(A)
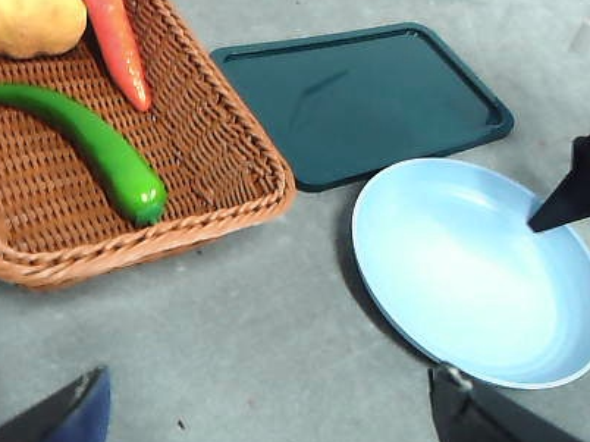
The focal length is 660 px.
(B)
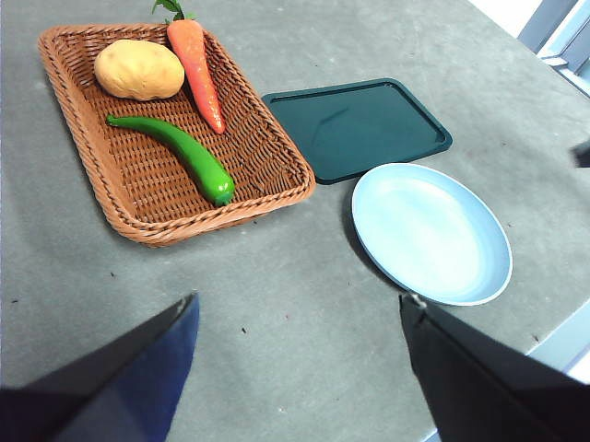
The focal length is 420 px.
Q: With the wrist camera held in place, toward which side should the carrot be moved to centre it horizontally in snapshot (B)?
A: Right.
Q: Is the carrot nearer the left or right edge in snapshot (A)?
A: Left.
